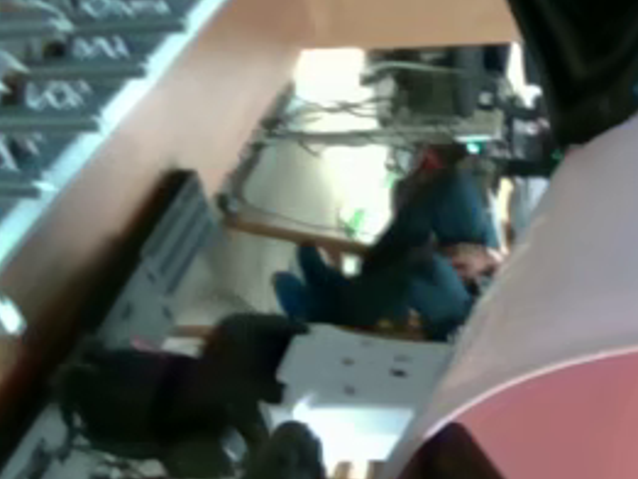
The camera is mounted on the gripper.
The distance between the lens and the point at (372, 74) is 3281 mm.
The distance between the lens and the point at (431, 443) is 87 mm.
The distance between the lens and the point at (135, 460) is 490 mm.
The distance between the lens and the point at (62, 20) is 367 mm.
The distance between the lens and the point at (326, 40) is 933 mm.
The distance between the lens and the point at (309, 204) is 3127 mm.
